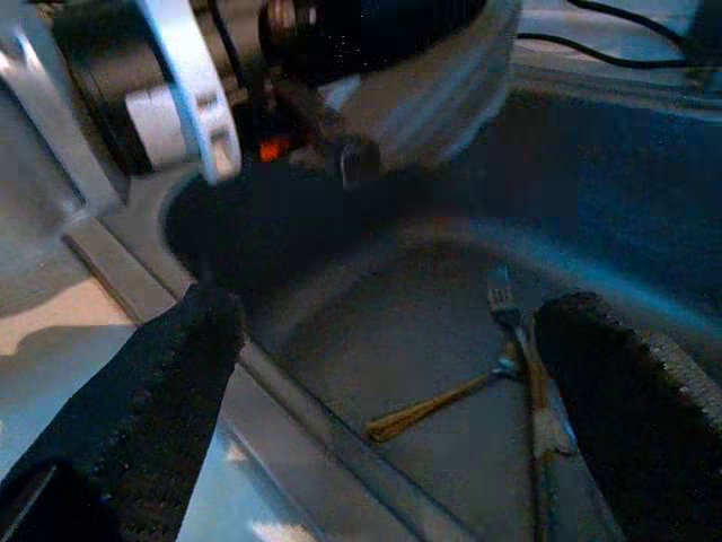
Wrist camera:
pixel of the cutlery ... (x=507, y=361)
